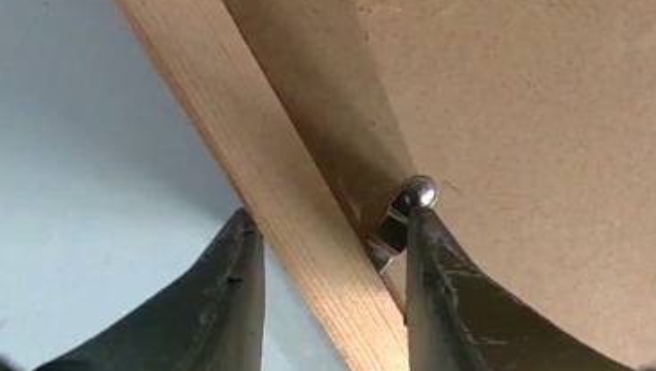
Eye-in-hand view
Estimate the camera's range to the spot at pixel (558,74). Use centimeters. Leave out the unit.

14.8

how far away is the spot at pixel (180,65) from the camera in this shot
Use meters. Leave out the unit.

0.123

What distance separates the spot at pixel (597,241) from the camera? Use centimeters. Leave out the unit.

16.9

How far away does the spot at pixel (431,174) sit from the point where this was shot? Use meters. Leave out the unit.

0.152

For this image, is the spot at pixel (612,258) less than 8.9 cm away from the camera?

no

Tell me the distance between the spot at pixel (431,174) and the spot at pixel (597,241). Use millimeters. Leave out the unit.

45

